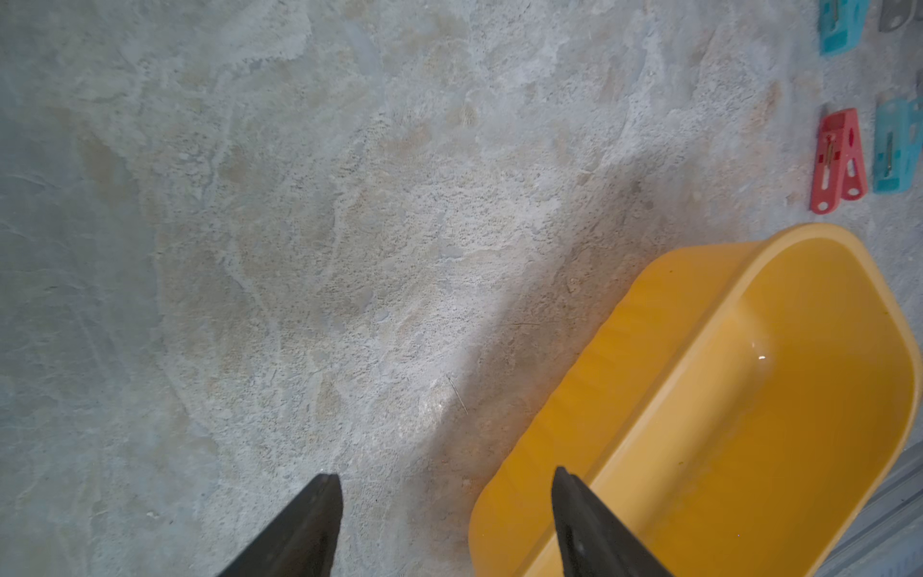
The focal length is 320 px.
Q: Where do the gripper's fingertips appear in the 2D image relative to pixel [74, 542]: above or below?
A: above
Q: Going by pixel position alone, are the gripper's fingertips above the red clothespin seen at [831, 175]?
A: no
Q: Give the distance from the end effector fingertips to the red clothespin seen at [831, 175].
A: 29.7 cm
